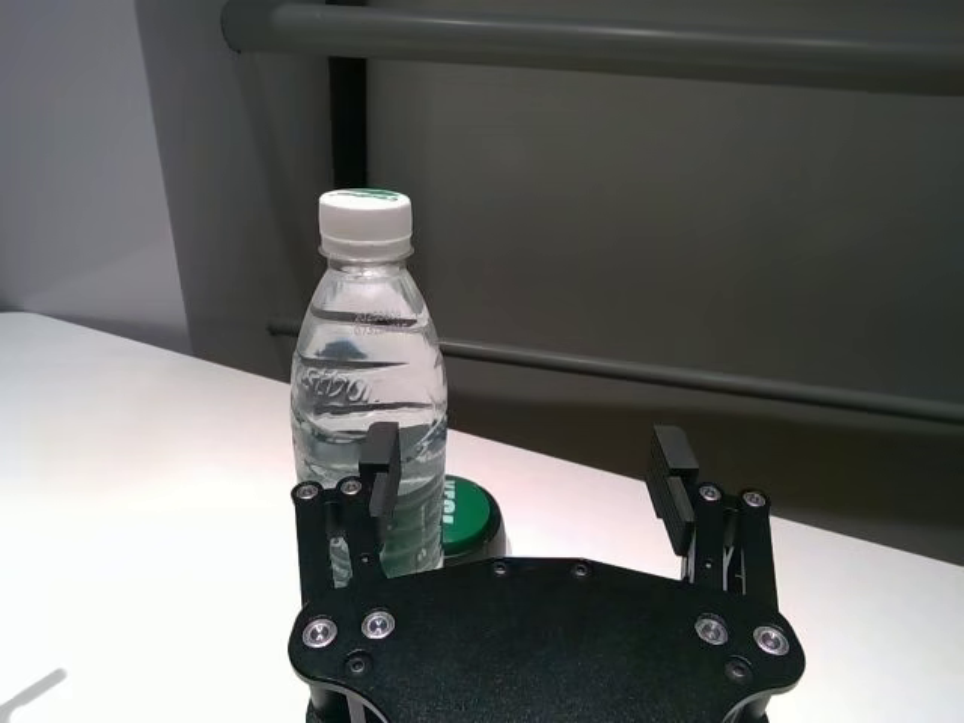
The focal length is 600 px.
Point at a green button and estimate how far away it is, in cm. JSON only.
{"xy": [467, 511], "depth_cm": 34.1}
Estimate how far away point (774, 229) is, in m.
0.731
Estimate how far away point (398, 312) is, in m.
0.201
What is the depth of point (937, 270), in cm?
70.1
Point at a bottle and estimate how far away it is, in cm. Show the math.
Location: (366, 365)
Edges: (291, 382), (445, 382)
Apparent size = 445 - 291 = 154 px
True size ~ 5.4 cm
Distance = focal length * true size / apparent size = 600 * 5.4 / 154 = 21.0 cm
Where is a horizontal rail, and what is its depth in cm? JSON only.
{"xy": [734, 384], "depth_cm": 66.1}
